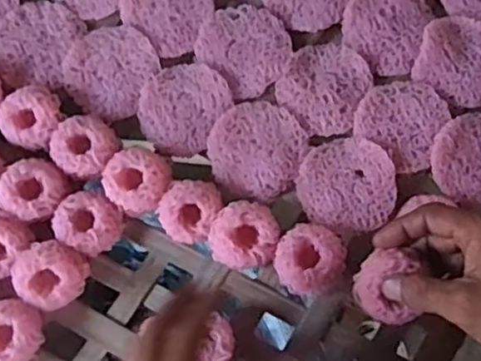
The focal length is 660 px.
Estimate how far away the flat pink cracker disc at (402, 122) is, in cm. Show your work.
Edge pixels: (354, 117), (452, 117)
Actual span ≈ 7.8 cm
Span in the image = 452 − 354 = 98 px
Distance from the camera = focal length × actual span / span in the image = 660 × 7.8 / 98 = 52.5 cm
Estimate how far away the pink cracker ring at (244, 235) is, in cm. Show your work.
Edge pixels: (208, 235), (280, 235)
Actual span ≈ 5.5 cm
Span in the image = 280 − 208 = 72 px
Distance from the camera = focal length × actual span / span in the image = 660 × 5.5 / 72 = 50.4 cm
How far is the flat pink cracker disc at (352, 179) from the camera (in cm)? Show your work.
Edge pixels: (295, 184), (396, 184)
Actual span ≈ 8.0 cm
Span in the image = 396 − 295 = 101 px
Distance from the camera = focal length × actual span / span in the image = 660 × 8.0 / 101 = 52.3 cm
